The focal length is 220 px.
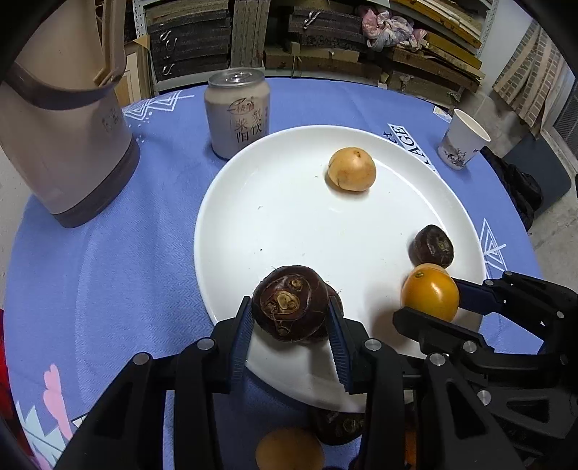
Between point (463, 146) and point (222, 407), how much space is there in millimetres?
420

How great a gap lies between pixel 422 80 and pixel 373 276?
1.337 m

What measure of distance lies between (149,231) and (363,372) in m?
0.200

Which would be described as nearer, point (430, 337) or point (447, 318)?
point (430, 337)

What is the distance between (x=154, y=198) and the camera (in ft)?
0.636

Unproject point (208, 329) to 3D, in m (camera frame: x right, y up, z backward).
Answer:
(-0.059, -0.060, -0.145)

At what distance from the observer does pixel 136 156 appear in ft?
0.704

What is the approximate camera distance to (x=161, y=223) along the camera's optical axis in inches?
7.13

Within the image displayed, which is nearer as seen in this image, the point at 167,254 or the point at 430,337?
the point at 430,337

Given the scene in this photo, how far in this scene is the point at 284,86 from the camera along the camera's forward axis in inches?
12.45

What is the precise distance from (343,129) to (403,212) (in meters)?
0.110

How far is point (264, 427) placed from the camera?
0.382 ft

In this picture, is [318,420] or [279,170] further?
[279,170]

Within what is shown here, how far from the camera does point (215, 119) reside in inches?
6.98

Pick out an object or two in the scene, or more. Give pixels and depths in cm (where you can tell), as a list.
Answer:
- paper cup (462, 139): 22.6 cm
- dark brown water chestnut (289, 302)
- orange fruit (430, 295): 13.8 cm
- drink can (237, 112): 17.0 cm
- white plate (289, 224): 18.6 cm
- pale yellow fruit (351, 169): 18.2 cm

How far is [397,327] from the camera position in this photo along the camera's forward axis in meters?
0.110

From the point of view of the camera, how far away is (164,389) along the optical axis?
0.202 ft

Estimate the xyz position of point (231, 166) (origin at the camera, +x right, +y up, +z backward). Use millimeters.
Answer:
(-50, 67, -174)
